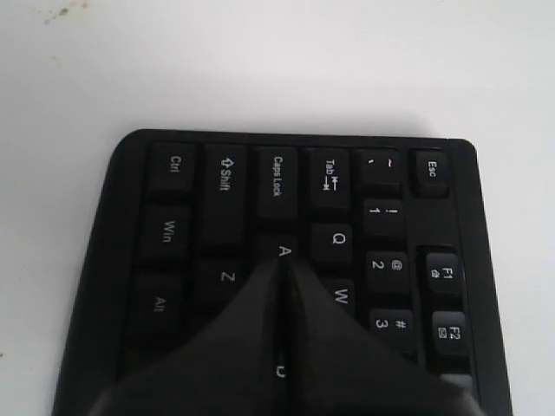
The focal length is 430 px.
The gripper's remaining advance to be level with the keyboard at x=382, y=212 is 3.8 cm.
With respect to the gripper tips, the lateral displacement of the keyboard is 3.6 cm to the right.
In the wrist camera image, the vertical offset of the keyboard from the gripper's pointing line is 1.3 cm up.
